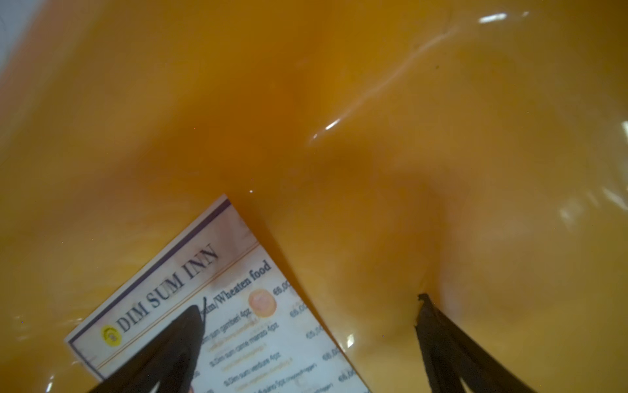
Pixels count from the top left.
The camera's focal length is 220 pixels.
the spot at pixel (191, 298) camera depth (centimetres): 11.2
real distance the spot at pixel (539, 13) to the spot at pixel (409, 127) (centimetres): 4.6
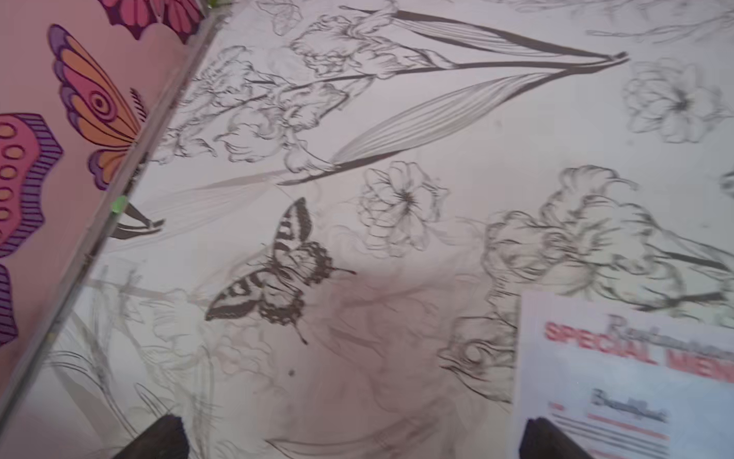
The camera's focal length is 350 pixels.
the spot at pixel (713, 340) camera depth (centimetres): 15.8
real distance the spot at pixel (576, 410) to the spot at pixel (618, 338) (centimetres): 3.8
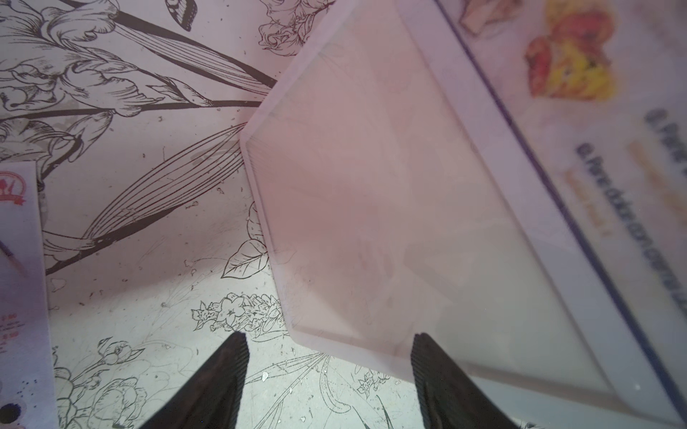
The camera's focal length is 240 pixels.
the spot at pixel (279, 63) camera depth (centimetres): 23.9
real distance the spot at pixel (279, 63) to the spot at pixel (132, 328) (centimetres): 23.9
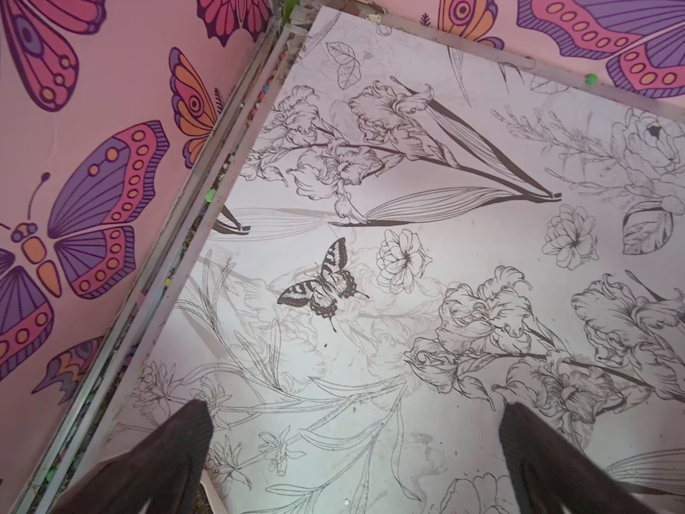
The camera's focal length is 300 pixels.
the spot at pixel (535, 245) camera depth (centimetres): 29.8
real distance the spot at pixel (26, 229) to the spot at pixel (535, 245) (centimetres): 45.4
